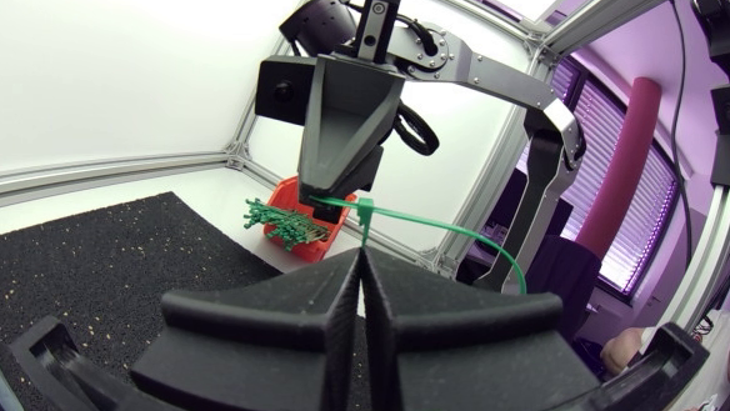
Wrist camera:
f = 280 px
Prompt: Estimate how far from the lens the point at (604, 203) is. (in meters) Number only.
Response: 1.858

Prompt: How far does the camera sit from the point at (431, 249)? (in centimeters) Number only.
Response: 81.9

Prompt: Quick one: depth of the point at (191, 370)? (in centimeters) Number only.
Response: 2.9

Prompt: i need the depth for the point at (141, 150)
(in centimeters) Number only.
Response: 47.7

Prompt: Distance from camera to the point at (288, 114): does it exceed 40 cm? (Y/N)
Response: N

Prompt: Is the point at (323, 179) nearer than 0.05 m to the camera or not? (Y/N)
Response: N

